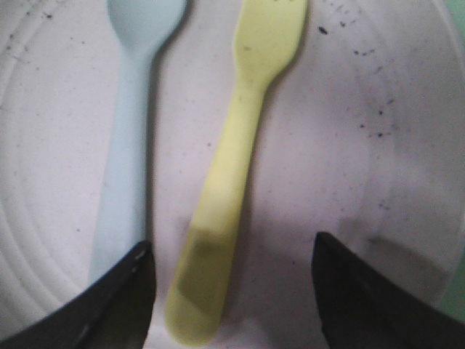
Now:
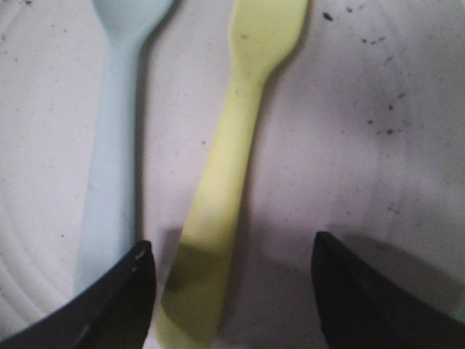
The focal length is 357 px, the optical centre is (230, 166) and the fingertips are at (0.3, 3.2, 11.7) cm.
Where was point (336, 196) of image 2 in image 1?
[331, 194]
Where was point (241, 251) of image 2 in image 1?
[243, 245]
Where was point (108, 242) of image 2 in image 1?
[121, 236]
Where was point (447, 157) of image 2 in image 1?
[432, 158]
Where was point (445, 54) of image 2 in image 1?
[428, 65]
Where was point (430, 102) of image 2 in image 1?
[416, 108]
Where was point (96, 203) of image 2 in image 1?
[110, 200]
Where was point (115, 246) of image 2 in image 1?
[127, 239]
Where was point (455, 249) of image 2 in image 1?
[441, 240]
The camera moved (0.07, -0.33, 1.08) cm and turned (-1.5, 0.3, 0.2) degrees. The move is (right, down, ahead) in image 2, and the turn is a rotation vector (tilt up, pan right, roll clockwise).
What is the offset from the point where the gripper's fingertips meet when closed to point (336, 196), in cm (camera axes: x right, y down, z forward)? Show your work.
In image 1: (331, 194)
Lens distortion: small
With the camera's turn undone = (331, 194) rotated by (1.5, -0.3, -0.2) degrees = (329, 184)
Parallax in y = 184 − 196 = -12 px
Pixels from centre = 184 − 166 = 18 px
Depth = (focal length × move down − pixels from centre × move ahead) / parallax = (357 × (-0.33) − 18 × 1.08) / (-12) = (-117.81 − 19.44) / (-12) = -137.25 / (-12) = 11.4 cm
Right of the camera = (x − centre x) × depth / focal length = (336 − 230) × 11.4 / 357 = 3.4 cm
Down from the camera = (y − centre y) × depth / focal length = (196 − 166) × 11.4 / 357 = 1.0 cm
From the fingertips = (right, down, depth) − fingertips = (3.4, 1.0, 11.4) − (0.3, 3.2, 11.7) = (3.1, -2.2, -0.3) cm
Between the fingers? no
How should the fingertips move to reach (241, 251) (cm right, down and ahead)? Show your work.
In image 1: (243, 245)
Lens distortion: small
With the camera's turn undone = (243, 245) rotated by (1.5, -0.3, -0.2) degrees = (241, 235)
Parallax in y = 235 − 251 = -16 px
Pixels from centre = 235 − 166 = 69 px
Depth = (focal length × move down − pixels from centre × move ahead) / parallax = (357 × (-0.33) − 69 × 1.08) / (-16) = (-117.81 − 74.52) / (-16) = -192.33 / (-16) = 12.0 cm
Right of the camera = (x − centre x) × depth / focal length = (241 − 230) × 12.0 / 357 = 0.4 cm
Down from the camera = (y − centre y) × depth / focal length = (251 − 166) × 12.0 / 357 = 2.9 cm
From the fingertips = (right, down, depth) − fingertips = (0.4, 2.9, 12.0) − (0.3, 3.2, 11.7) = (0.1, -0.3, 0.3) cm
Between the fingers? yes
